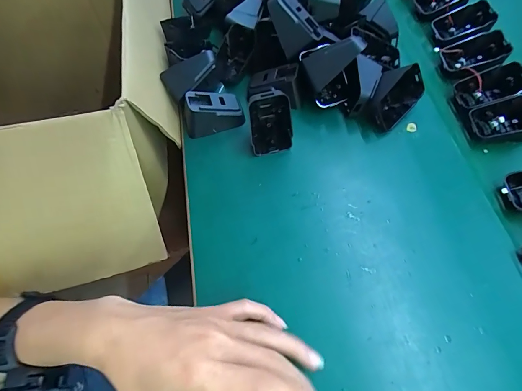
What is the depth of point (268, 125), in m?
0.33
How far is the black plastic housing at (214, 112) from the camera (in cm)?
36.7
